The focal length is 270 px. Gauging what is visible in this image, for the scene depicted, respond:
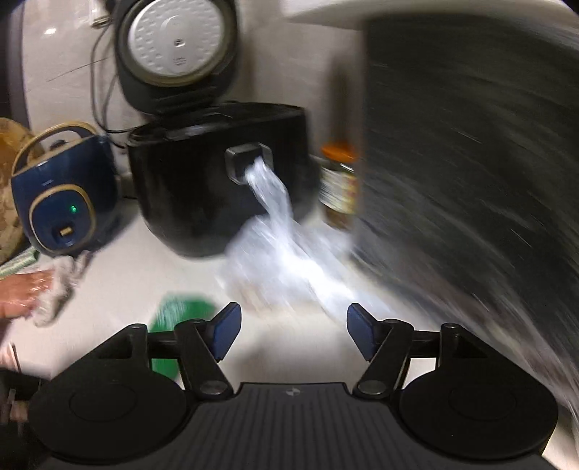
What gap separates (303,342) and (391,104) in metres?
0.21

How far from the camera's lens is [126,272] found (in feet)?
1.09

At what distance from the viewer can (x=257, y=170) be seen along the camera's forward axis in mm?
292

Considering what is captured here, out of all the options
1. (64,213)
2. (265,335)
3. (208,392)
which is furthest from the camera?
(64,213)

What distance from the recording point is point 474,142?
0.12 m

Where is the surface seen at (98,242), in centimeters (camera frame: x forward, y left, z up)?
(39.8, 35.5, -0.4)

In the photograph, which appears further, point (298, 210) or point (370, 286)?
point (298, 210)

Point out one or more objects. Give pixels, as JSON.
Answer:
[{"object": "clear plastic bag", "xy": [286, 268]}]

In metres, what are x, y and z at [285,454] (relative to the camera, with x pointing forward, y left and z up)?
(0.037, 0.001, -0.039)

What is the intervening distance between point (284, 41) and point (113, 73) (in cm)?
37.7

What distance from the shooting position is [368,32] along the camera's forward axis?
5.40 inches

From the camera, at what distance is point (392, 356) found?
0.07 meters

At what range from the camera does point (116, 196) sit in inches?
16.53

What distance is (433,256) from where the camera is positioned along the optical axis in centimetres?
18.8

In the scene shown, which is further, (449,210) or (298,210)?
(298,210)

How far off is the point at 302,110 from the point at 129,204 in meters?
0.43

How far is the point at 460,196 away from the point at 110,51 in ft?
2.21

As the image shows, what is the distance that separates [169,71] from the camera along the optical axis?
411mm
